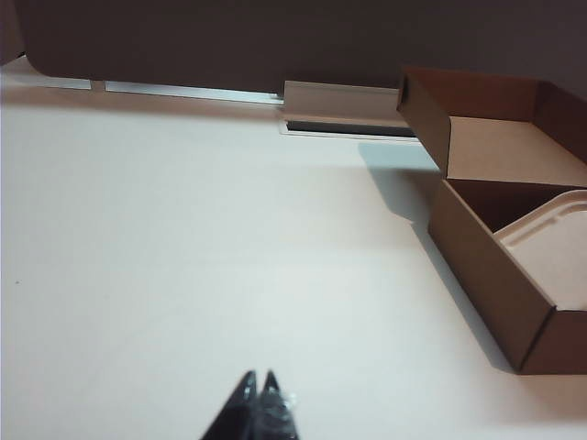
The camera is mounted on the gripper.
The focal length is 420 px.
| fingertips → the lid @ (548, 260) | 36 centimetres |
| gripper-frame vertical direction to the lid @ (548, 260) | down |
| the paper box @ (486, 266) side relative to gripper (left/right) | right |
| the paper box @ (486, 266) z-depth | 34 centimetres |
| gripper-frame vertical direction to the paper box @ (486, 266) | down |
